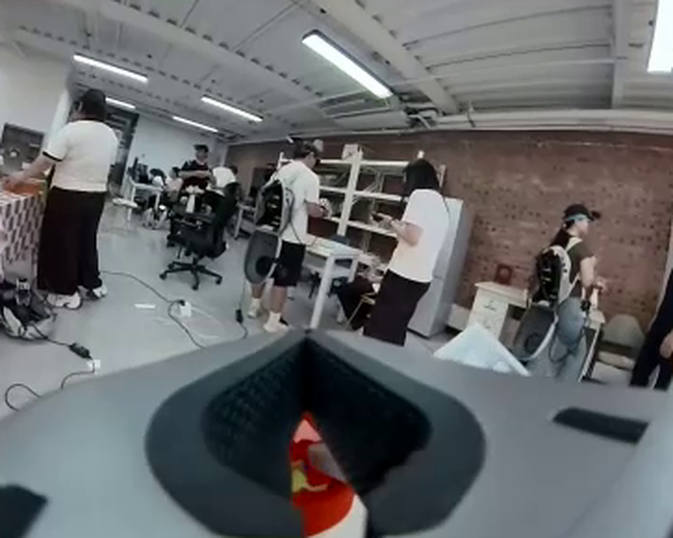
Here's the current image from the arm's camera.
nearest pick (point (112, 82), point (52, 238)): Point (52, 238)
closer to camera (point (80, 268) vs point (165, 212)): Point (80, 268)
sensor-to-point (533, 160) distance: 258 cm
point (254, 10) z-depth: 177 cm
point (152, 95) camera depth: 363 cm
Euclidean point (80, 268)–point (254, 10): 267 cm
